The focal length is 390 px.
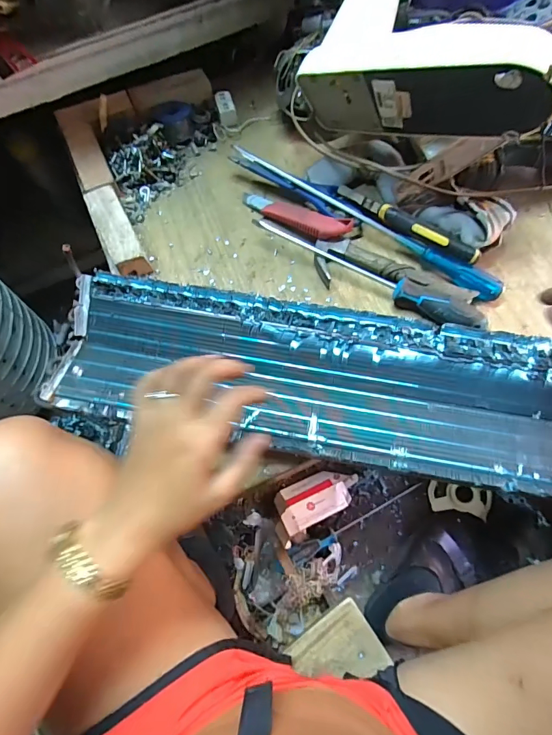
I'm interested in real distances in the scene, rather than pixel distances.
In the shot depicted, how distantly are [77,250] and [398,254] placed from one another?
636 millimetres

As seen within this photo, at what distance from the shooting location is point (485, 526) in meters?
0.666

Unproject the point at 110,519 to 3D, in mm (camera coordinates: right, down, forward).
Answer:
(-116, 106, 271)

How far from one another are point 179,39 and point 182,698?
31.70 inches

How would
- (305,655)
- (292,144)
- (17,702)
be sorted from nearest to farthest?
(17,702)
(305,655)
(292,144)

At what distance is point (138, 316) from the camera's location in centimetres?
44.0

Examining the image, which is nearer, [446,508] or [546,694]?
[546,694]

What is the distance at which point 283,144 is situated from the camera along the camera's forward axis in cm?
57.6

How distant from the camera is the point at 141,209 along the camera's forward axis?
53.4cm

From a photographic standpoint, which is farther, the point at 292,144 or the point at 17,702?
the point at 292,144

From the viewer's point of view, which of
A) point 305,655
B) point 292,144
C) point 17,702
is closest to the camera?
point 17,702

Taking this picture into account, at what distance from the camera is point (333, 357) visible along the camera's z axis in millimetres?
424

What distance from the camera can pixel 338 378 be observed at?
428 millimetres

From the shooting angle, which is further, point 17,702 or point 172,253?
point 172,253

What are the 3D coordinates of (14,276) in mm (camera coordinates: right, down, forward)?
(-559, -194, 831)

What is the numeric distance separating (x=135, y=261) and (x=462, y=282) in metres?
0.407

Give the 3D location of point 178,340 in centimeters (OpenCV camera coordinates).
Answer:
(-11.1, -3.1, 43.9)

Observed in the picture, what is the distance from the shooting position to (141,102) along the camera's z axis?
56.8 cm

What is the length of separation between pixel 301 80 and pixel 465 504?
2.255ft

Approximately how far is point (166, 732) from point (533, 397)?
470 mm

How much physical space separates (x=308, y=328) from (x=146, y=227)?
28.0 centimetres

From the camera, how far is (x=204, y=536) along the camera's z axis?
0.635 metres

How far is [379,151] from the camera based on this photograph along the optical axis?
0.520 metres
